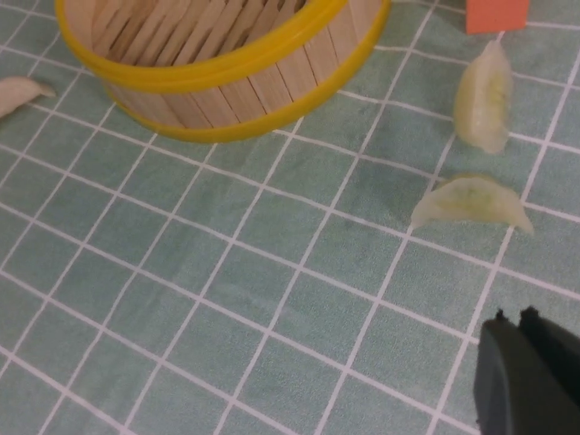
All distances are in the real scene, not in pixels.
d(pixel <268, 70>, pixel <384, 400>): 19 centimetres
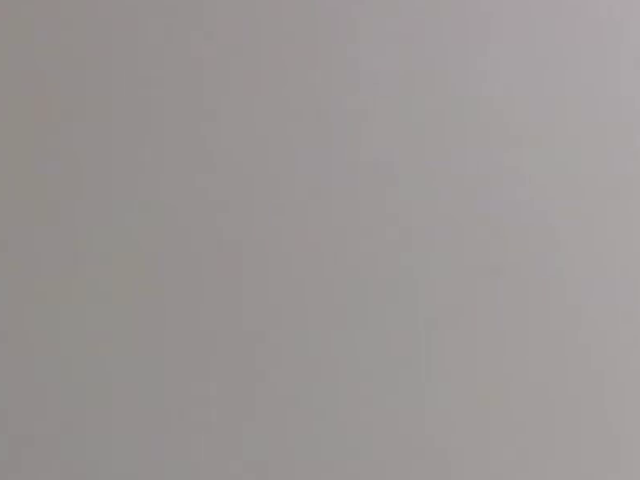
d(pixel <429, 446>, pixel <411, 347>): 4 centimetres
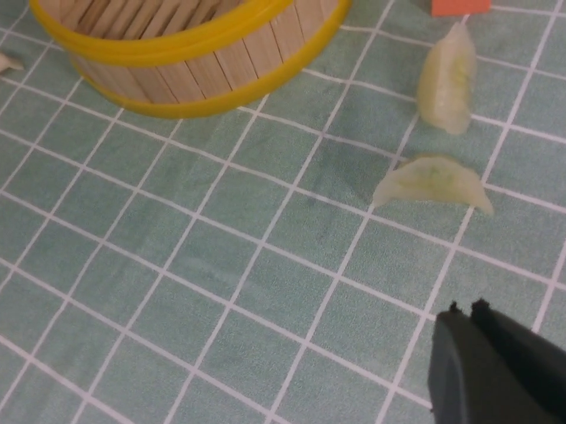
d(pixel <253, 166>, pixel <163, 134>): 7 centimetres
